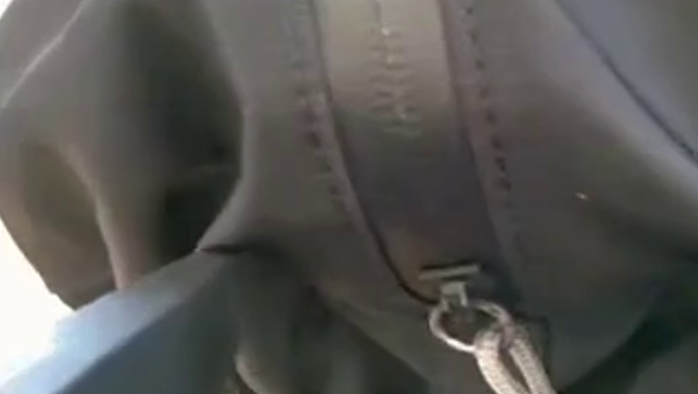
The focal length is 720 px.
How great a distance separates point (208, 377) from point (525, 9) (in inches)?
2.36

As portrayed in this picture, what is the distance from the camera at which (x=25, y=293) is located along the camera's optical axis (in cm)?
37.2

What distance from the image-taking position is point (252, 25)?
8.5cm

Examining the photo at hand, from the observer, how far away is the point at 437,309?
0.096 meters

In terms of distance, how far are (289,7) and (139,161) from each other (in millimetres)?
34

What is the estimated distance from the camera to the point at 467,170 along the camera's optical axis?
0.277 feet

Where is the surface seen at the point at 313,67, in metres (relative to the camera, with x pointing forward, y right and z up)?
(0.083, -0.004, 0.015)

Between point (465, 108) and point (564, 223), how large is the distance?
0.020 meters

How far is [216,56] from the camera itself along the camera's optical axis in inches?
3.55

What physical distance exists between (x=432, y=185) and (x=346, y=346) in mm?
35

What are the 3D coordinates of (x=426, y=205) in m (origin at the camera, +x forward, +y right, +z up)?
(0.088, 0.010, -0.001)

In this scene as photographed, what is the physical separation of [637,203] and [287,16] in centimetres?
4.7

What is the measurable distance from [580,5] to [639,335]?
0.050 meters

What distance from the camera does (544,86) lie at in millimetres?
79

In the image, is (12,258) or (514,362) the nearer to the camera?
(514,362)

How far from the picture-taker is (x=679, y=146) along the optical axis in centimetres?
8.4

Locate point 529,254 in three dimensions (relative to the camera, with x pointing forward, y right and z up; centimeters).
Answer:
(8.9, 2.3, -0.7)

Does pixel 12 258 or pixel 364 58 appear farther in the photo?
pixel 12 258

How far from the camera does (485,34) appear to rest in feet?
0.258

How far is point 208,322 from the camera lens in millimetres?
93

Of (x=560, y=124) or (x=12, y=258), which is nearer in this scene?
(x=560, y=124)
